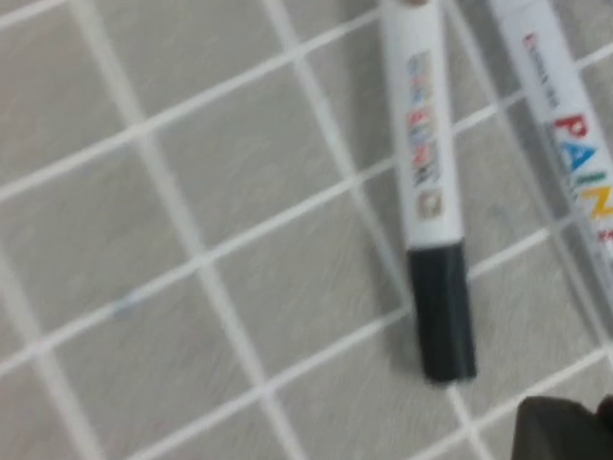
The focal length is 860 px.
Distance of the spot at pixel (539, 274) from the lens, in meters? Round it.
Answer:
The spot at pixel (539, 274) lies at roughly 0.26 m from the camera.
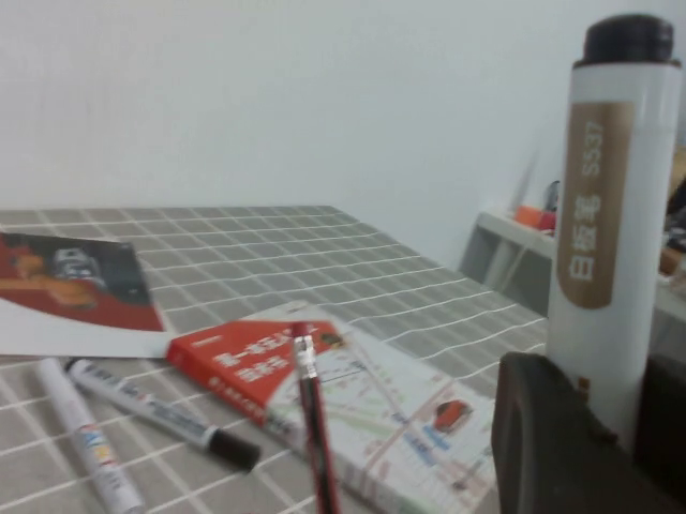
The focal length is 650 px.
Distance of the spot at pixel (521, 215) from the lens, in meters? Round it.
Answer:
The spot at pixel (521, 215) lies at roughly 1.38 m from the camera.
